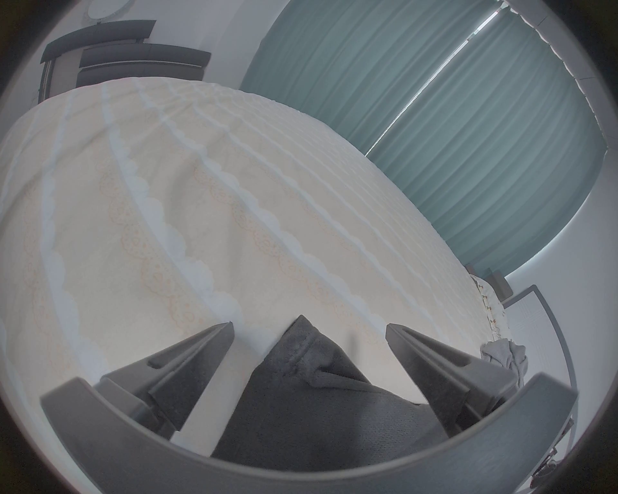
Operator: So which is further, pixel x=241, y=318 or pixel x=445, y=286?
Robot: Pixel x=445, y=286
Operator: What is the distance between the camera and pixel x=224, y=233 (mm)?
Robot: 113 millimetres
Operator: Tell me how far into the scene pixel x=212, y=235 sits, measured from the camera. I need it in mm.
Robot: 106 millimetres
Operator: Is pixel x=263, y=260 at less than 200 millimetres from the camera? (Y/N)
Robot: Y
Operator: Quick sanity check: pixel x=442, y=222 more than 1800 millimetres out from the camera? (Y/N)
Robot: N
Operator: Camera-to-pixel x=455, y=241 range (mm)?
Robot: 1165 millimetres
Operator: How much is the distance from pixel x=263, y=260 to pixel x=212, y=235 (mm)?
Robot: 40 millimetres
